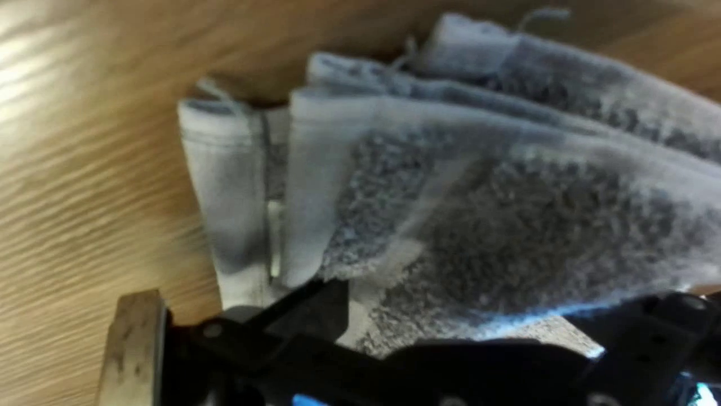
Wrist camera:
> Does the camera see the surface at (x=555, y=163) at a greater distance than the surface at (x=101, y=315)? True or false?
False
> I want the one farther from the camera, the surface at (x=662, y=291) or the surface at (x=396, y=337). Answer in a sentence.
The surface at (x=396, y=337) is the farther one.
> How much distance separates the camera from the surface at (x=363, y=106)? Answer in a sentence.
The surface at (x=363, y=106) sits about 9.2 centimetres away.
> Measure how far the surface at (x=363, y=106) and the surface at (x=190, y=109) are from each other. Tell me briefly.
3.7 centimetres or so.
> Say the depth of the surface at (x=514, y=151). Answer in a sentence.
I'd estimate 10.0 centimetres.
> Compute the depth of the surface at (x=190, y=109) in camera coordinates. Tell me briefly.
8.8 centimetres, roughly.
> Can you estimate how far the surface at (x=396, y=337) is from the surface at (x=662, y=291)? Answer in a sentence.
That's roughly 8.0 centimetres.
